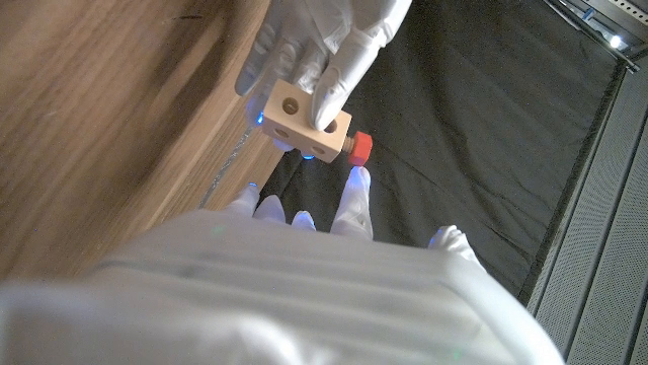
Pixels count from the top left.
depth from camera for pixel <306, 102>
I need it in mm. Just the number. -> 171
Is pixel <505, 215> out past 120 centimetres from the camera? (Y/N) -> N
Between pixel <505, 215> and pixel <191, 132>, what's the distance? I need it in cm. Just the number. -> 83.4
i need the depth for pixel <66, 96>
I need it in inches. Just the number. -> 5.5
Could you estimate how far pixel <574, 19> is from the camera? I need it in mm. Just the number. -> 788
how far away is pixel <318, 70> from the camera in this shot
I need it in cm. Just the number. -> 18.9
